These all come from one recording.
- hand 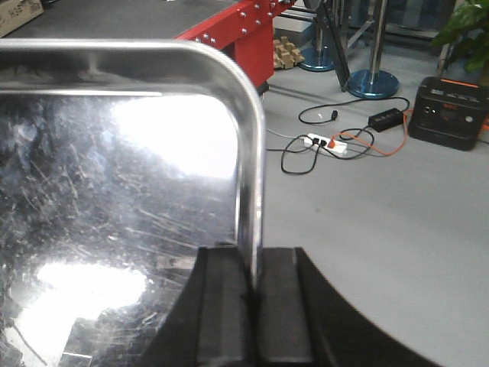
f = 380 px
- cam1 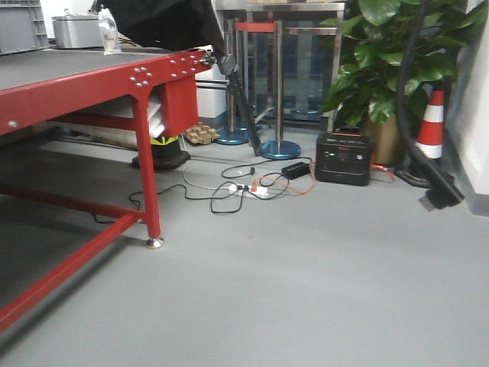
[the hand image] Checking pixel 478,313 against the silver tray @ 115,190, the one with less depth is the silver tray @ 115,190.
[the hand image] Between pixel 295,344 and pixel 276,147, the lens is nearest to pixel 295,344.
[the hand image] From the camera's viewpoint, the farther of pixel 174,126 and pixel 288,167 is pixel 288,167.
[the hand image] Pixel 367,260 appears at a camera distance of 1.38 m.
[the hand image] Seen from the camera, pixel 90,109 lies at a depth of 0.17 m.
